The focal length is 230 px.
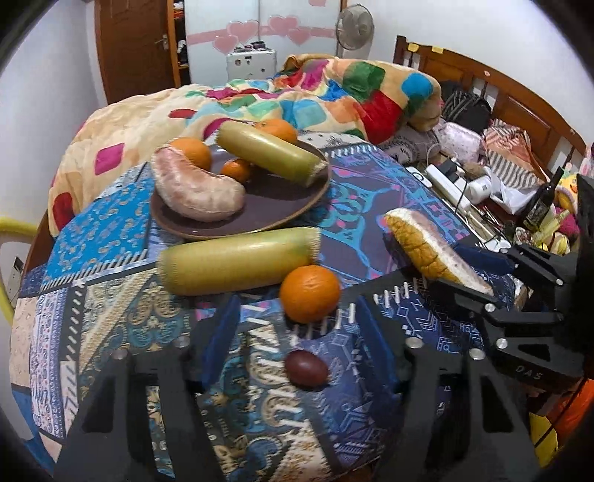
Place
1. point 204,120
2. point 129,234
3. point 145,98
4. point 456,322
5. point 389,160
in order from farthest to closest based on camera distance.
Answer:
point 145,98 > point 204,120 > point 389,160 > point 129,234 > point 456,322

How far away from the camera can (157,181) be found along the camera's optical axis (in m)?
0.169

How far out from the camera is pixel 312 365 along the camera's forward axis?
0.107 m

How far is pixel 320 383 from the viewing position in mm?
105

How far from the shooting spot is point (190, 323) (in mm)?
138

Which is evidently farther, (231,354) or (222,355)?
(231,354)

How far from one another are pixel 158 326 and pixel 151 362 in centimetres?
8.9

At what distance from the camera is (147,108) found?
0.555m

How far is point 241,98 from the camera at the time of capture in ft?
1.955

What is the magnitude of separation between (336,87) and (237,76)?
1.096 metres

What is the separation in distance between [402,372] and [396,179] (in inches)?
9.46

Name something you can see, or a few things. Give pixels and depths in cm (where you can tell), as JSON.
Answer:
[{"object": "wooden headboard", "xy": [482, 82]}, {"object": "dark bottle", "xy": [543, 203]}, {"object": "colourful blanket", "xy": [315, 96], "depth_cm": 59.0}, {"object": "small dark red fruit", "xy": [306, 367], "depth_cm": 10.7}, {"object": "peeled pomelo segment", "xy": [197, 188], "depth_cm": 17.6}, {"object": "brown plate", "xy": [276, 212], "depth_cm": 19.7}]

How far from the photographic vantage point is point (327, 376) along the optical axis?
10.7 cm

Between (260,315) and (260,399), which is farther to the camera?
(260,315)

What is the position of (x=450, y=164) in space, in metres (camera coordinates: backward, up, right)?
(-0.558, 0.227, 0.466)

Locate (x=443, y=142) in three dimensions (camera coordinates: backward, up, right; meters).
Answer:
(-0.727, 0.389, 0.588)

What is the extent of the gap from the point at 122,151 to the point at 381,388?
2.008 feet

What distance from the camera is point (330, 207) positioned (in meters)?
0.217
